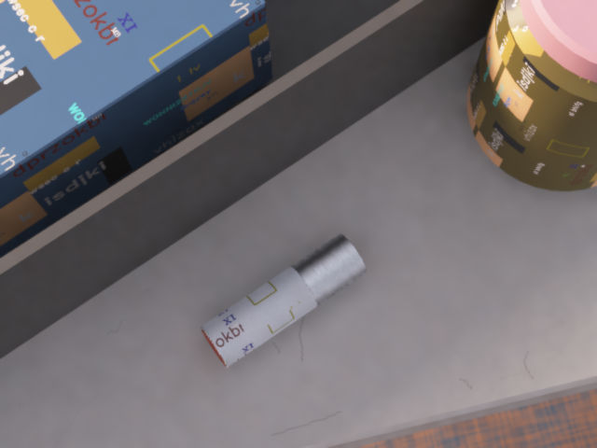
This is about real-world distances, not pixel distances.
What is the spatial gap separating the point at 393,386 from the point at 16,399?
0.14 m

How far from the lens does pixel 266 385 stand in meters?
0.41

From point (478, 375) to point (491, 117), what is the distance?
0.10m

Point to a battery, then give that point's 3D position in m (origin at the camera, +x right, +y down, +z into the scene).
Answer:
(284, 300), at (-0.005, 0.028, 0.401)

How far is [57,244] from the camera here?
0.35 meters

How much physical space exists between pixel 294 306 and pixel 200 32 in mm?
106

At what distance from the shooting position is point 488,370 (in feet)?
1.35

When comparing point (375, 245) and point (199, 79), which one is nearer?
point (199, 79)

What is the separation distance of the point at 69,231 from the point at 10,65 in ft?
0.22

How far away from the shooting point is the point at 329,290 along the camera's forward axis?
40.6 centimetres

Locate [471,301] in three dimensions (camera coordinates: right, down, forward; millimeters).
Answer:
(68, 30, 420)

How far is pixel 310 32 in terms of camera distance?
452 millimetres

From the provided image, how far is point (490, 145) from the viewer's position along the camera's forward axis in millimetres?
424

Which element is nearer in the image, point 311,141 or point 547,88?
point 547,88

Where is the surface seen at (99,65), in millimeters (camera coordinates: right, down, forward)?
(-69, -55, 374)

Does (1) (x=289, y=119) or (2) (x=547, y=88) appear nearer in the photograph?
(2) (x=547, y=88)

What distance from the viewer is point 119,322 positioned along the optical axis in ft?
1.36

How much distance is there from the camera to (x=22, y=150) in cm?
36.5
